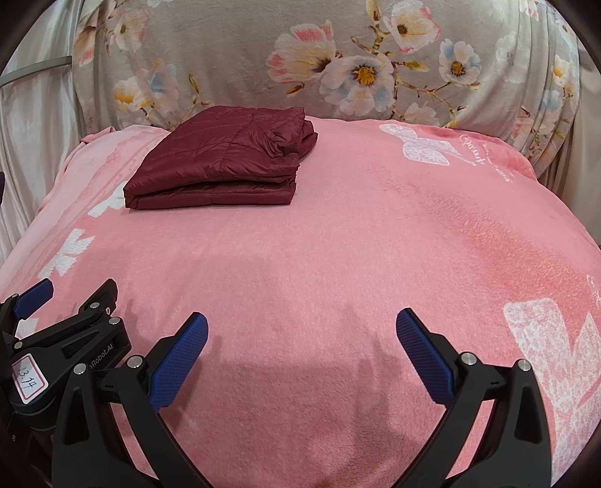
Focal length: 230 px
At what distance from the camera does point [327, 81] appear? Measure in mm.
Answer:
Approximately 506 millimeters.
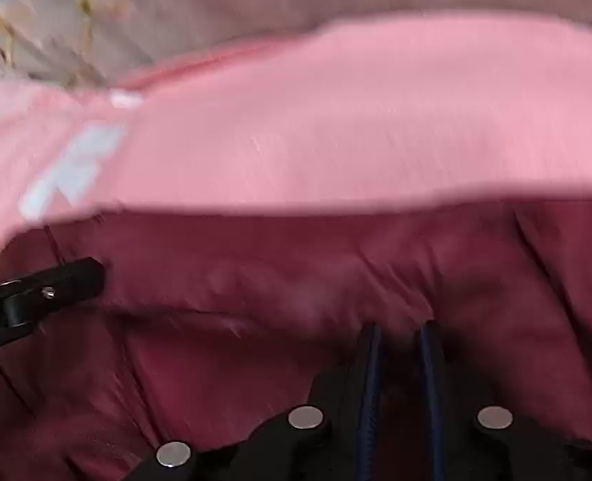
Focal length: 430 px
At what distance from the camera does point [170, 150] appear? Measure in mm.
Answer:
Approximately 256 millimeters.
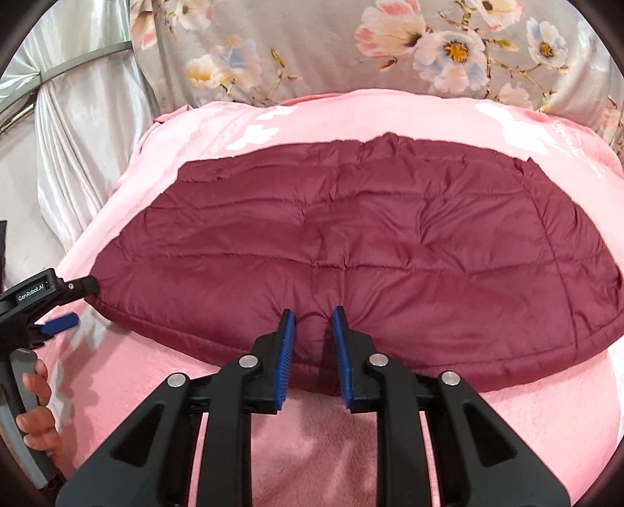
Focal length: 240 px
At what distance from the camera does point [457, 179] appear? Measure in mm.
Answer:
Approximately 166 millimeters.
